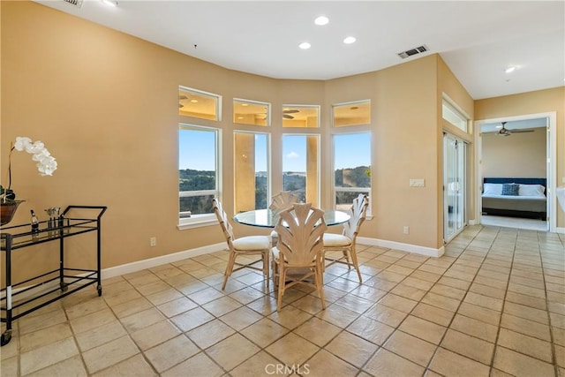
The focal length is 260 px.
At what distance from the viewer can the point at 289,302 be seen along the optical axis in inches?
101

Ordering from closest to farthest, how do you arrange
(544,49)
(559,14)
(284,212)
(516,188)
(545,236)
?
(284,212) < (559,14) < (544,49) < (545,236) < (516,188)

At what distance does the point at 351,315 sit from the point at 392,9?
3.11 m

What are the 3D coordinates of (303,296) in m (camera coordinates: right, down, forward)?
(0.22, 1.12, 2.68)

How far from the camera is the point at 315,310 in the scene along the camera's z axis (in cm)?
239

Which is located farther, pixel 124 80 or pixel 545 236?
pixel 545 236

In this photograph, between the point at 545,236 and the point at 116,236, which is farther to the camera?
the point at 545,236

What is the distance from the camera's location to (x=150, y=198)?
137 inches

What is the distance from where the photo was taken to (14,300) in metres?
2.54

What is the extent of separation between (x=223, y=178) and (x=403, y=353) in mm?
3326

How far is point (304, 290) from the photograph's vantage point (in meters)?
2.82

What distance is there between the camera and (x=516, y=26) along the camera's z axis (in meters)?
3.12

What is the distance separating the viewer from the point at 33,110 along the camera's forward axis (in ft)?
8.63

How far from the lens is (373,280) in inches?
120

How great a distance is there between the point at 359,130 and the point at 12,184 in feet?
15.4

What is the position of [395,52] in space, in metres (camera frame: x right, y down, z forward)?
(1.65, -1.97, 3.74)

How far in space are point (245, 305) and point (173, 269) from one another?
1.41 meters

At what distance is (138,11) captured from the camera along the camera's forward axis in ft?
9.20

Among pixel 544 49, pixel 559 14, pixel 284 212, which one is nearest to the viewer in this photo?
pixel 284 212

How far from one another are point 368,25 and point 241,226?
3.47m

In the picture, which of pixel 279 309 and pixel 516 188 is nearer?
pixel 279 309

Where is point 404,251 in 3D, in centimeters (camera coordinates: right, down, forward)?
(197, 101, 416)

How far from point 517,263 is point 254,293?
145 inches
